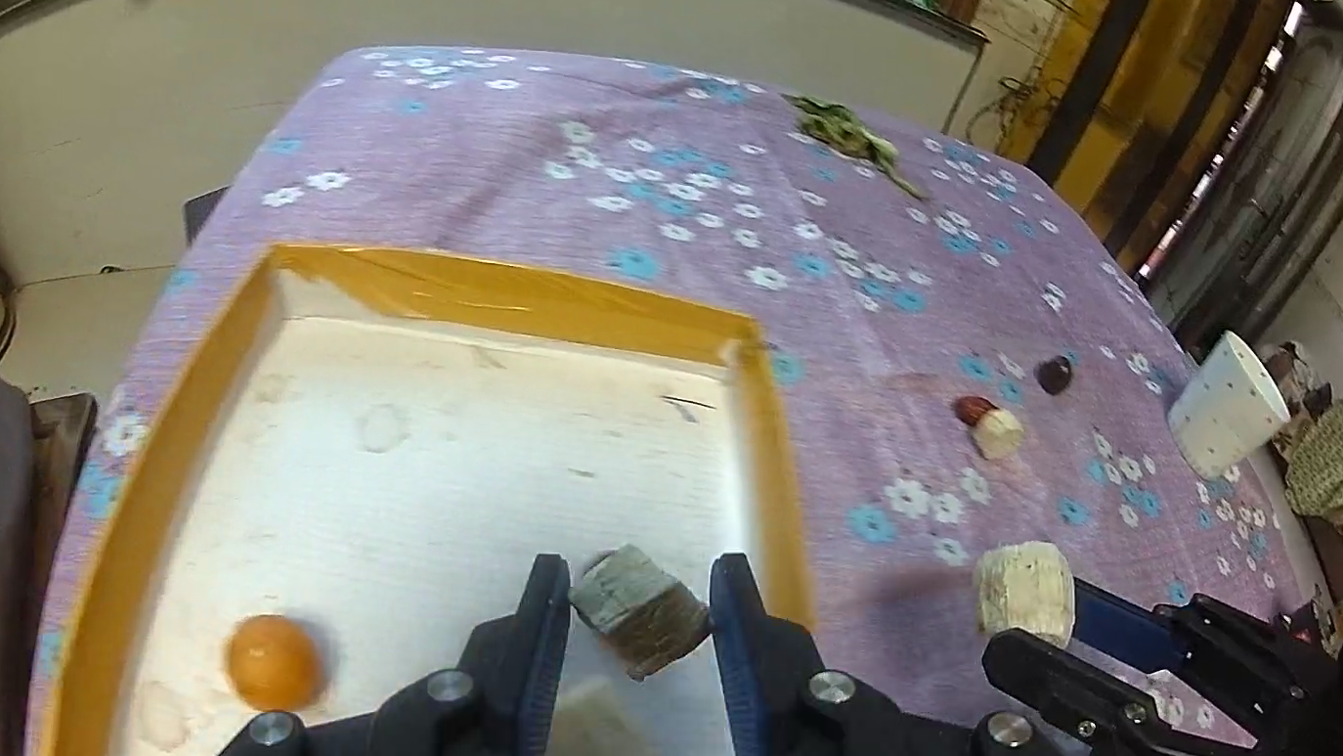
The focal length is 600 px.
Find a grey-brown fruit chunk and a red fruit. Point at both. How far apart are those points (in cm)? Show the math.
Grey-brown fruit chunk: pixel (639, 611), depth ≈ 10.5 cm
Red fruit: pixel (970, 408), depth ≈ 30.5 cm
Difference in the image plane ≈ 19.3 cm
Depth difference = 30.5 − 10.5 = 20.0 cm
Total distance = √(difference in the image plane² + depth difference²) = √(19.3² + 20.0²) = 27.8 cm
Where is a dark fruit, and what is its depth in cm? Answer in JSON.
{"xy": [1055, 374], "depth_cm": 34.4}
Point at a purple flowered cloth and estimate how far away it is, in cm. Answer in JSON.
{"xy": [667, 200], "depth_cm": 38.8}
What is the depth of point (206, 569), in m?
0.17
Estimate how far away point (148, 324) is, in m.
0.23
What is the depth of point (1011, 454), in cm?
30.1
